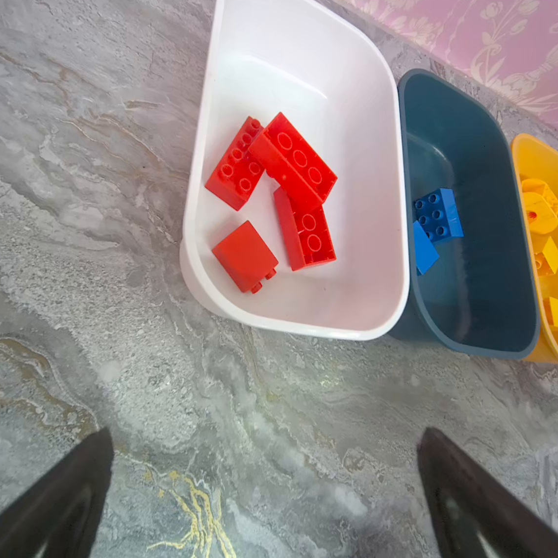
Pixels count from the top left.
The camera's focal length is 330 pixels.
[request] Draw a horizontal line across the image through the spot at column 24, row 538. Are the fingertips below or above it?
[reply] The fingertips appear above the spot at column 24, row 538 in the image.
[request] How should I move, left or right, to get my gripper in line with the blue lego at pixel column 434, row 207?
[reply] Right, as far as I can tell.
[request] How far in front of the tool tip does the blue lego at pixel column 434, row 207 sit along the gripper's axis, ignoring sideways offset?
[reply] 10.2 inches or so.
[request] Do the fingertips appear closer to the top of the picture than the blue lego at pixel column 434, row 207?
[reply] No.
